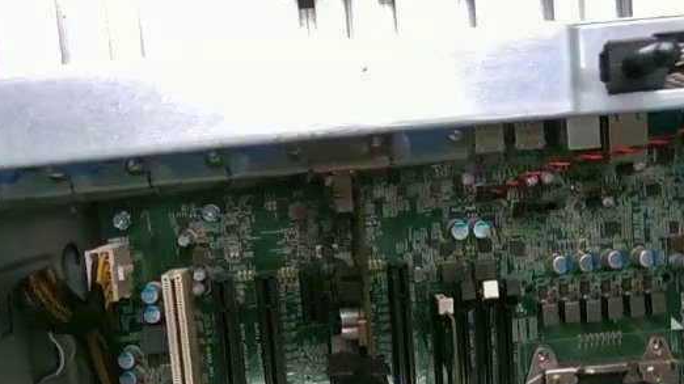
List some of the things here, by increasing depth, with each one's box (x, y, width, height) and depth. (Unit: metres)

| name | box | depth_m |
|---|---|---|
| blue silver capacitor | [447, 219, 23, 22] | 0.235 |
| blue silver capacitor | [468, 218, 23, 22] | 0.236 |
| blue silver capacitor | [140, 282, 21, 23] | 0.236 |
| blue silver capacitor | [143, 305, 19, 20] | 0.237 |
| blue silver capacitor | [573, 253, 23, 20] | 0.237 |
| blue silver capacitor | [545, 254, 25, 21] | 0.238 |
| blue silver capacitor | [632, 245, 24, 24] | 0.238 |
| blue silver capacitor | [600, 249, 25, 21] | 0.238 |
| blue silver capacitor | [117, 345, 26, 26] | 0.239 |

